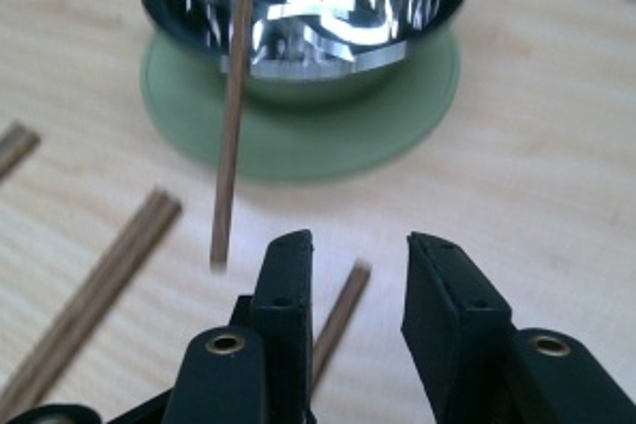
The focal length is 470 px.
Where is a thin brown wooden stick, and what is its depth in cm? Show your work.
Pixel: (48, 360)
Endpoints: (35, 348), (62, 369)
Span in pixels = sqrt((62 - 35)**2 + (369 - 348)**2) = 34 px
Actual span ~ 1.3 cm
Depth = focal length * actual span / span in pixels = 470 * 1.3 / 34 = 18.0 cm
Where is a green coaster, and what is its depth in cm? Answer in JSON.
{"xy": [305, 142], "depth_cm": 20.8}
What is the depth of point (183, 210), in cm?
19.8
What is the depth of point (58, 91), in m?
0.236
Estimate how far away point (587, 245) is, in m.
0.183
